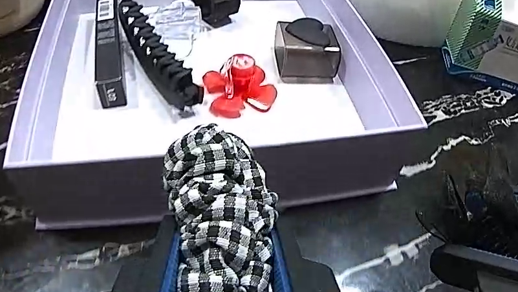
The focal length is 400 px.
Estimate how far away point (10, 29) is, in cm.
32.6
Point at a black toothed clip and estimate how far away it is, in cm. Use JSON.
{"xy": [160, 57], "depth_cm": 26.7}
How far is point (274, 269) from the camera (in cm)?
10.2
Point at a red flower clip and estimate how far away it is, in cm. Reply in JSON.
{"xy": [240, 89], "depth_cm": 27.4}
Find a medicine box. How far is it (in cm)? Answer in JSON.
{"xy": [509, 37], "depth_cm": 27.4}
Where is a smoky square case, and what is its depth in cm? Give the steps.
Location: (308, 50)
Opposite edges: (308, 17), (308, 83)
Span in the image = 83 − 17 = 66 px
Real span ≈ 5.0 cm
Depth = focal length × real span ÷ span in the image = 400 × 5.0 ÷ 66 = 30.3 cm
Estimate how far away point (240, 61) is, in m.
0.267
